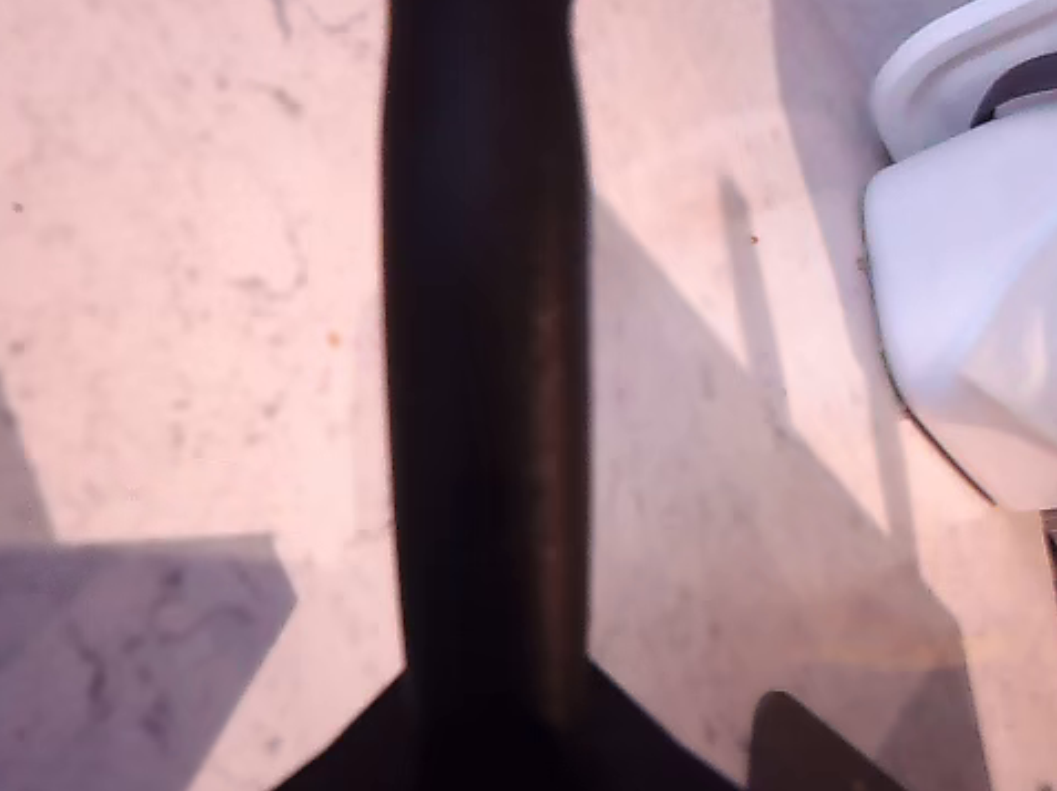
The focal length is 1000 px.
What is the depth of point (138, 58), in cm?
15.7
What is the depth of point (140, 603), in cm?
13.3
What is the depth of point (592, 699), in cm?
10.4
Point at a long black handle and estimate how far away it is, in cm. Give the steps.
Location: (481, 158)
Edges: (386, 311), (586, 309)
Size in the image = √((586 - 386)² + (311 - 309)²) = 200 px
Physical size ≈ 1.6 cm
Depth = focal length · physical size / size in the image = 1000 · 1.6 / 200 = 8.0 cm
